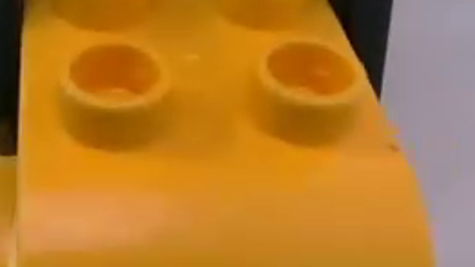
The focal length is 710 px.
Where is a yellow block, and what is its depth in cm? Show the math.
Location: (227, 264)
Endpoints: (16, 219), (422, 204)
Apparent span = √((422 - 16)² + (219 - 204)²) = 406 px
True span ≈ 3.3 cm
Depth = focal length · true span / apparent span = 710 · 3.3 / 406 = 5.8 cm
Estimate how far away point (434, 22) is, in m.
0.180
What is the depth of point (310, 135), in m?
0.060
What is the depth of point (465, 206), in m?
0.138
